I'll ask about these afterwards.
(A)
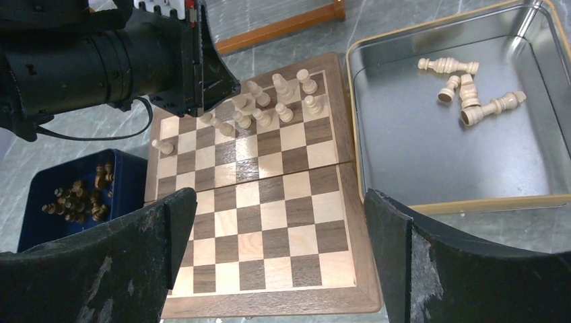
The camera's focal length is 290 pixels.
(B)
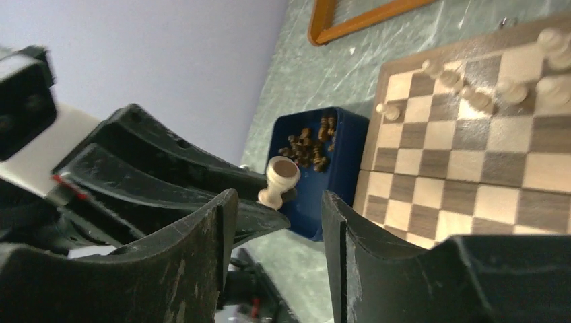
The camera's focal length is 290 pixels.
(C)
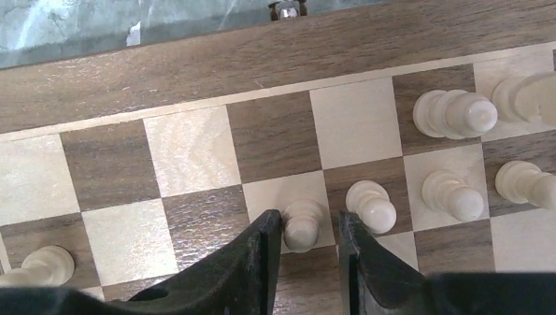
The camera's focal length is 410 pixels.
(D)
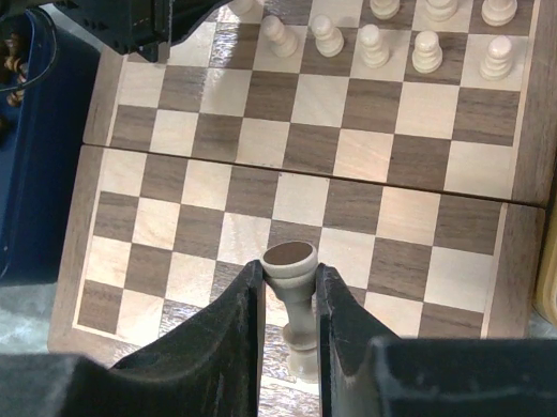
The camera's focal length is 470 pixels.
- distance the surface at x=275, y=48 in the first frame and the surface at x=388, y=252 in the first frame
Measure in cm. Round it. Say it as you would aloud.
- Thirty-seven centimetres.
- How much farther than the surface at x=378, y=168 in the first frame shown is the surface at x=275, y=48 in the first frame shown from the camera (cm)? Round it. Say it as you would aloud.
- Eleven centimetres.
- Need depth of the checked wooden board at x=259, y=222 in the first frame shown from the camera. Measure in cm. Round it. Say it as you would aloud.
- Thirty-three centimetres.
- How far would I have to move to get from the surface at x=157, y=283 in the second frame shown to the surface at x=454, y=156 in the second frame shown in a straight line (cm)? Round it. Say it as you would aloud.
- Twenty-eight centimetres.
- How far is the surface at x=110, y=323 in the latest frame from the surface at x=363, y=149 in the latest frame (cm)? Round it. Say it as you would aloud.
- Nineteen centimetres.
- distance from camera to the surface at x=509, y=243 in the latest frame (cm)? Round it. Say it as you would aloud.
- Twenty-three centimetres.
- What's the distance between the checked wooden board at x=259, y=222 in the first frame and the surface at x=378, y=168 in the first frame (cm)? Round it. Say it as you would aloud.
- Fourteen centimetres.
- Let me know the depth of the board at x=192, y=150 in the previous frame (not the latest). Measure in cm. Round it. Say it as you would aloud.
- Fifteen centimetres.
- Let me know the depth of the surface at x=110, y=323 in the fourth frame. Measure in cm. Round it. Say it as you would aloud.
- Thirty centimetres.
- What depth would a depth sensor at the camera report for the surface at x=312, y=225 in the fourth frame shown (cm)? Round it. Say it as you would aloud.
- Twenty-six centimetres.
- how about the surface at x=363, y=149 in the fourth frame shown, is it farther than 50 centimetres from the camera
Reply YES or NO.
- NO.
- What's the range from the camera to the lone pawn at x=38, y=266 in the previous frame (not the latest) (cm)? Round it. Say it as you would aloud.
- Fifteen centimetres.
